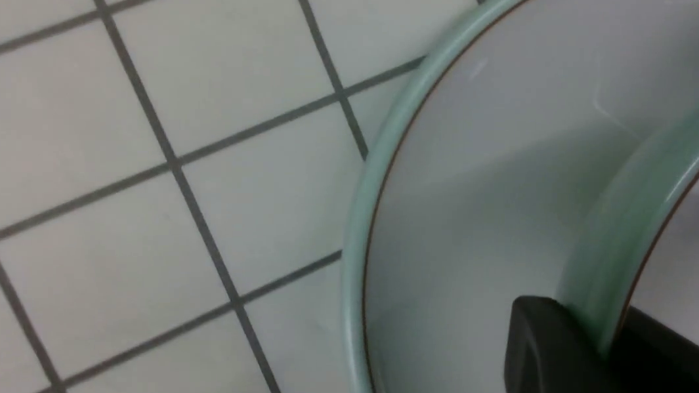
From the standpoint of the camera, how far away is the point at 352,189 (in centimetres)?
15.7

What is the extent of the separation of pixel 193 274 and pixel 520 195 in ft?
0.29

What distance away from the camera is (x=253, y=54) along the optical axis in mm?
149

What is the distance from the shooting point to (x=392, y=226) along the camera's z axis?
0.15 meters

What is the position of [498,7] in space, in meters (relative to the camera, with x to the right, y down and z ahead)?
(0.038, -0.049, 0.154)

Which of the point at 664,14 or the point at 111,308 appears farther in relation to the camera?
the point at 664,14

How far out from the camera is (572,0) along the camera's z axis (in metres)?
0.16

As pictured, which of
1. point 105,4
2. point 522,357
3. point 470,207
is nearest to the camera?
point 522,357

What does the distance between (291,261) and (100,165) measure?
0.05 meters

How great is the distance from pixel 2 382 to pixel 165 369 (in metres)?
0.04

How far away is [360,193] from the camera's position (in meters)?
0.15

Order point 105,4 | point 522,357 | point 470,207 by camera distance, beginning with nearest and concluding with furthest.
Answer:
point 522,357 → point 105,4 → point 470,207

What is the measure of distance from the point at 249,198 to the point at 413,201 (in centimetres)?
4.2

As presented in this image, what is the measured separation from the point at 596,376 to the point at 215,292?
9.2cm

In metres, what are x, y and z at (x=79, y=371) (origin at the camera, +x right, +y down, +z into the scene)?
(-0.065, 0.042, 0.142)

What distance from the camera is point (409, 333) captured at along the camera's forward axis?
0.516 ft

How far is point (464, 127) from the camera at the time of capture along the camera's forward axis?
15.6 cm

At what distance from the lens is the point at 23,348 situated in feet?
0.45

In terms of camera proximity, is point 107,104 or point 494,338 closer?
point 107,104

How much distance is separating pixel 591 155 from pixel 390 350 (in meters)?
0.08

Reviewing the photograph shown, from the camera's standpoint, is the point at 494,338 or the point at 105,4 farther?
the point at 494,338

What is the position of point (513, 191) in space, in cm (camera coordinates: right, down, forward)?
(4.5, -0.1, 16.2)

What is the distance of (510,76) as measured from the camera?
157mm
